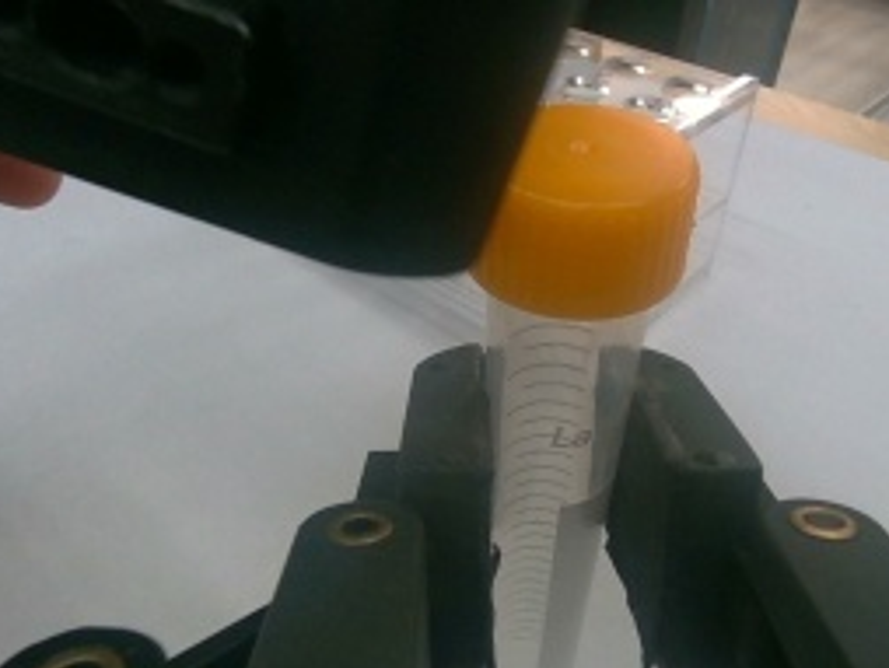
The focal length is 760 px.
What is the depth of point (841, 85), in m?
2.266
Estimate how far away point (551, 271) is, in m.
0.067
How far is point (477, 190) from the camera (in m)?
0.056
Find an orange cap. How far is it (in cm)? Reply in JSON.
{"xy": [589, 211], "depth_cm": 6.3}
